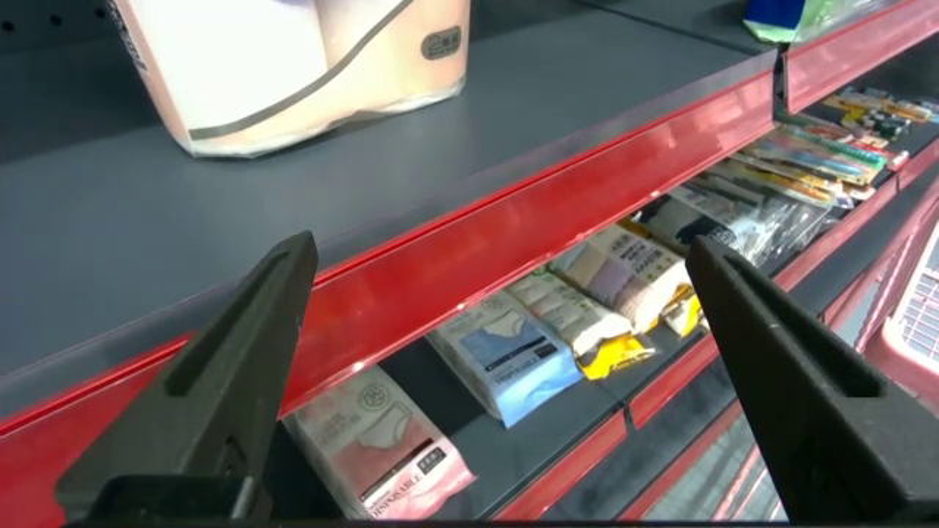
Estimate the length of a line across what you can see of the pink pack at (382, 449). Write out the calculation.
Real size ~ 12.4 cm
Endpoints: (328, 487), (427, 418)
Apparent size = sqrt((427 - 328)**2 + (487 - 418)**2) = 121 px
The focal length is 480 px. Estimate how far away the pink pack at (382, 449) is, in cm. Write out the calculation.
Distance = focal length * real size / apparent size = 480 * 12.4 / 121 = 49.2 cm
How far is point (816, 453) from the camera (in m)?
0.08
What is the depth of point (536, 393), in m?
0.58
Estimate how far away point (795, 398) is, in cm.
8.3
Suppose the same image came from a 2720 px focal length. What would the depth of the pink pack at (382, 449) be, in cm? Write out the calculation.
Distance = focal length * real size / apparent size = 2720 * 12.4 / 121 = 278.7 cm
